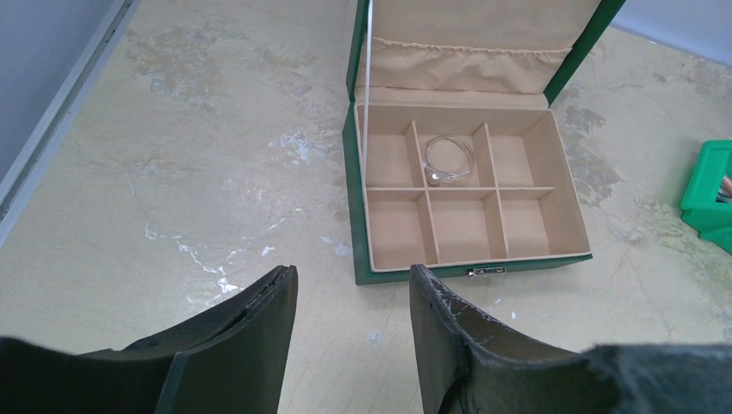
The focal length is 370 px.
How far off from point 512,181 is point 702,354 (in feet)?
1.397

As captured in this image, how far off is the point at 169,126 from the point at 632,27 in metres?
0.689

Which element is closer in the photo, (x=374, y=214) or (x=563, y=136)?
(x=374, y=214)

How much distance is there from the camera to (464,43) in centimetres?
34.7

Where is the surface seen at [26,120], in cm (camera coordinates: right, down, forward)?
(-34.5, -9.0, 36.7)

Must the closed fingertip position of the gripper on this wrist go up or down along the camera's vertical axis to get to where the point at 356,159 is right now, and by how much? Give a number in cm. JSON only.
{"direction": "up", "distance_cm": 7.3}

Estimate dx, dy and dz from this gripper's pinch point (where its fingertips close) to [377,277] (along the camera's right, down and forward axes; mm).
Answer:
(13, 31, 167)

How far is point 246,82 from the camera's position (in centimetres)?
41.1

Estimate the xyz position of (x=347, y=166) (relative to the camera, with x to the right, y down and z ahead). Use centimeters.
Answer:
(-2.6, -4.6, 39.2)

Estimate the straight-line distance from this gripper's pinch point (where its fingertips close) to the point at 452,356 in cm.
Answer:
7.7

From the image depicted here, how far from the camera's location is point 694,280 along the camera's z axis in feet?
1.475

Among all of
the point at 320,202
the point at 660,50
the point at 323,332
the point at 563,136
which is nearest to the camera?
the point at 323,332

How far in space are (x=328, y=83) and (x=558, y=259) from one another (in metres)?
0.311

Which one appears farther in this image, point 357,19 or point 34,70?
point 34,70

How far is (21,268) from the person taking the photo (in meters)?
0.313

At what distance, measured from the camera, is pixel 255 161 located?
1.260 ft

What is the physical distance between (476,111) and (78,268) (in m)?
0.407

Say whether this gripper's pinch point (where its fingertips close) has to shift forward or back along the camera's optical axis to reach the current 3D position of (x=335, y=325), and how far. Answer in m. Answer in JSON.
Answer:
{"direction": "forward", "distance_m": 0.202}

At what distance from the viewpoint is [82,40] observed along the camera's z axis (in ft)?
1.324

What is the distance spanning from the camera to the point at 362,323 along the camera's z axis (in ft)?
1.165

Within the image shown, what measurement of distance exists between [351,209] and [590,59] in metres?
0.435

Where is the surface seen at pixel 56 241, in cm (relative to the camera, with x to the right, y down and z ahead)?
(-27.9, 2.8, 32.4)

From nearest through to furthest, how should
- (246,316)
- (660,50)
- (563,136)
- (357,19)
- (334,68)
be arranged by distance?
(246,316) < (357,19) < (334,68) < (563,136) < (660,50)

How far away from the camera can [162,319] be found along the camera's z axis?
322 millimetres

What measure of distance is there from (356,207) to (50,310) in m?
0.272

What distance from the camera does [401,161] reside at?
0.415m

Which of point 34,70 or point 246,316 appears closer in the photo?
point 246,316
